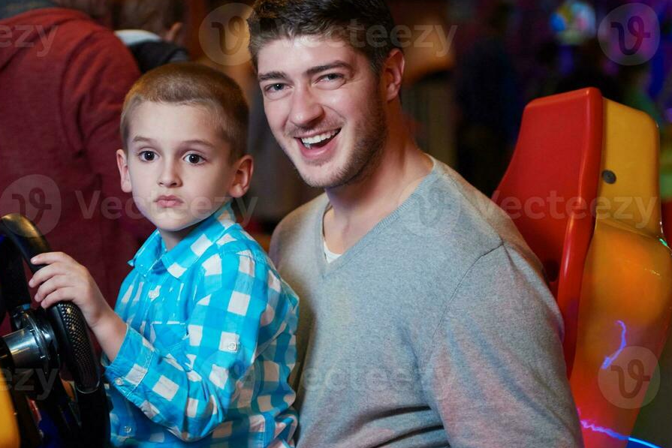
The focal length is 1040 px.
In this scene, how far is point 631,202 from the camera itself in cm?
150

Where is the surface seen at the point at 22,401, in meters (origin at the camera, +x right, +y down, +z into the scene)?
(-0.36, 0.20, 1.18)

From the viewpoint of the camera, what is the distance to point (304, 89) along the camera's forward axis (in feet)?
4.73

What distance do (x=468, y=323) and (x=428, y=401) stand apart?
0.13 metres

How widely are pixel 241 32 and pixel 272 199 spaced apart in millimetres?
1459

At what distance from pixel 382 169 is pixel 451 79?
304 inches

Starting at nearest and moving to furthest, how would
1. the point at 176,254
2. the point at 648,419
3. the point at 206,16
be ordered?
the point at 176,254, the point at 648,419, the point at 206,16

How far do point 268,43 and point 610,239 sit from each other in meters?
0.54

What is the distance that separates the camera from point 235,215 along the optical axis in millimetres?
1526

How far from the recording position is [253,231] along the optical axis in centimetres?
394

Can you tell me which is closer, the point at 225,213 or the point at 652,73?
the point at 225,213

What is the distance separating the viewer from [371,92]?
1460 millimetres

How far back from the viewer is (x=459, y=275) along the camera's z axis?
4.28 ft

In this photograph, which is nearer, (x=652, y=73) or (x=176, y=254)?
(x=176, y=254)

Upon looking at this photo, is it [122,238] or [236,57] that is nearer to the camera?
[122,238]

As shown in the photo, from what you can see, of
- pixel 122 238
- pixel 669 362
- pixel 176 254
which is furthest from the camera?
pixel 669 362

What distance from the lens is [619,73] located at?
7374 millimetres

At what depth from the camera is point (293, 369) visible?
1.51 metres

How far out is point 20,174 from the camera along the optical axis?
2160mm

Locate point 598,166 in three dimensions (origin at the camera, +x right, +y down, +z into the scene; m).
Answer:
(0.36, -0.08, 1.46)

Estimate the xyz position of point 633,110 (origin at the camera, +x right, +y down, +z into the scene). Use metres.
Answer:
(0.43, -0.17, 1.54)

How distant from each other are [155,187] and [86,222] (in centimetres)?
79

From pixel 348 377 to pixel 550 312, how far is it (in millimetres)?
284
